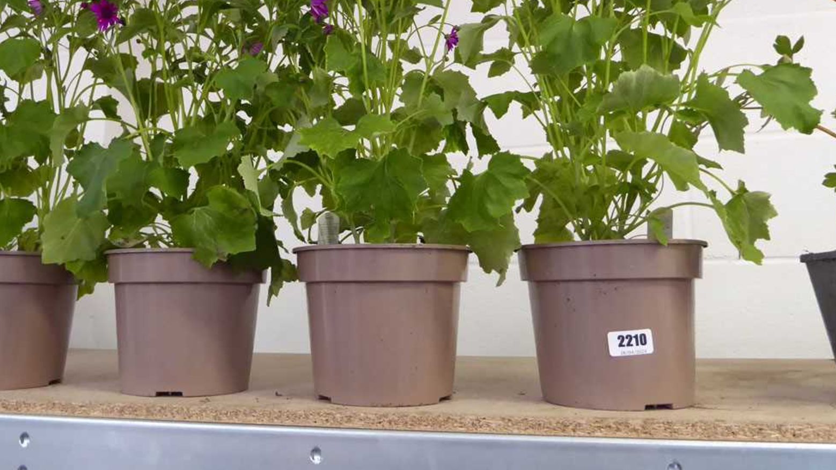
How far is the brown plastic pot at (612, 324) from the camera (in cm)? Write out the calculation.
Edge pixels: (520, 273), (701, 273)
Actual size ≈ 14.8 cm
Size in the image = 701 − 520 = 181 px
Focal length ≈ 750 px
Distance from the camera = focal length × actual size / size in the image = 750 × 14.8 / 181 = 61.3 cm
